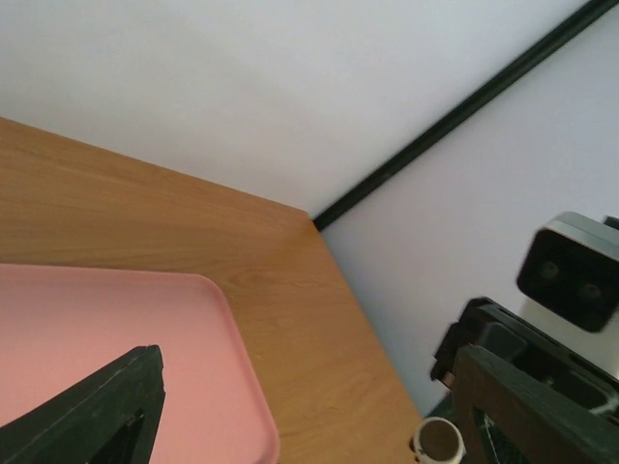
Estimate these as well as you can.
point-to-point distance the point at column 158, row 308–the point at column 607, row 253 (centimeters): 36.7
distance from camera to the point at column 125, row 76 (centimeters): 41.2
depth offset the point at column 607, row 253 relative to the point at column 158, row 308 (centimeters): -23.2
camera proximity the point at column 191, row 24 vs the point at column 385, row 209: point at column 191, row 24
